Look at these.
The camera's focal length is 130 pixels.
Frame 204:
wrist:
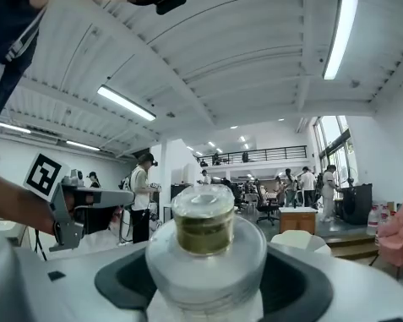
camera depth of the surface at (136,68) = 1.69 m
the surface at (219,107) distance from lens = 2.71 m
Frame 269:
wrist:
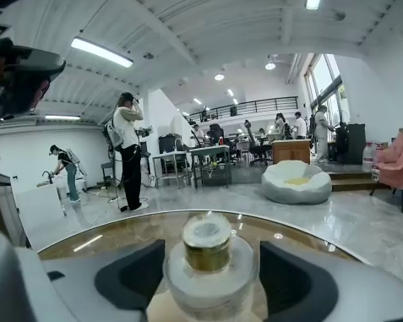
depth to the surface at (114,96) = 3.47 m
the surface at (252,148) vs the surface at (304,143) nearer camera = The surface at (304,143)
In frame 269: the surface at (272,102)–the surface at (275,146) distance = 4.52 m
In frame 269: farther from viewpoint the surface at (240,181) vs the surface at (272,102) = The surface at (272,102)
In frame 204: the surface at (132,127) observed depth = 3.24 m
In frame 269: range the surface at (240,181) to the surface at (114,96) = 4.42 m
